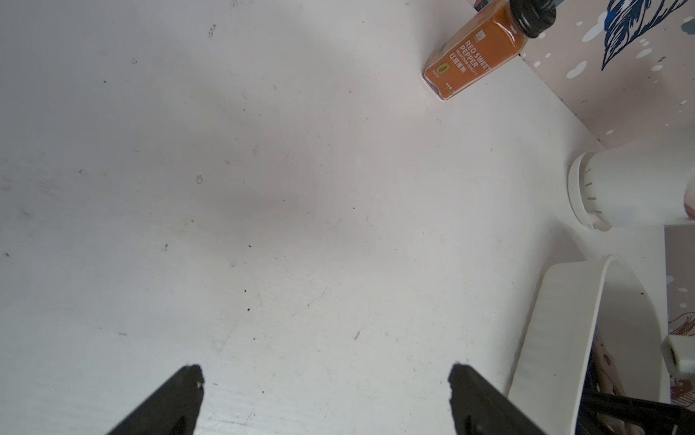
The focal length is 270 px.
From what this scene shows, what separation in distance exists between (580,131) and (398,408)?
20.34 inches

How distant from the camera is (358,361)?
226 millimetres

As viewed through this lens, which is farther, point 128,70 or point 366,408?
point 366,408

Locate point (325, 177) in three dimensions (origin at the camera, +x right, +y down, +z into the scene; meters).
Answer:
(-0.020, -0.032, 0.233)

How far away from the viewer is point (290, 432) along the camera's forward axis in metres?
0.191

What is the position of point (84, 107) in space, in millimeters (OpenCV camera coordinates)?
(-162, -63, 155)

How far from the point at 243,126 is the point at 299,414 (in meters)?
0.205

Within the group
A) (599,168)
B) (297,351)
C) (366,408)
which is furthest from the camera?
(599,168)

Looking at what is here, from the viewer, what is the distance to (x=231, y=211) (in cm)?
19.0

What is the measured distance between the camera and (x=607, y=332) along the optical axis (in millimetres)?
394

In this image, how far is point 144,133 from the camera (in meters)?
0.170

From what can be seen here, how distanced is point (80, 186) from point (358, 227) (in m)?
0.193

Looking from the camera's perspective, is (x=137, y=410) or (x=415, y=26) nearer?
(x=137, y=410)

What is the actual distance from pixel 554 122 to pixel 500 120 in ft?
0.455

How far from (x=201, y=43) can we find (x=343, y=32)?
13.3cm

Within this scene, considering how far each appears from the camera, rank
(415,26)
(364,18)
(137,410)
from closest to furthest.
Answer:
(137,410), (364,18), (415,26)

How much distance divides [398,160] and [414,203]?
0.141 ft

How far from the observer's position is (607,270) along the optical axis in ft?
1.124

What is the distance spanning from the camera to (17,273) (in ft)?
0.431

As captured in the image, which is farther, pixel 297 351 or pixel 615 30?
pixel 615 30

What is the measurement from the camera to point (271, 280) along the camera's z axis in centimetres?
19.9

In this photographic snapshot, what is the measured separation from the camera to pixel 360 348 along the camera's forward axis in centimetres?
22.8

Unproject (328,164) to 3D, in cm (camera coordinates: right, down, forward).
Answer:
(-1.8, -4.3, 23.6)
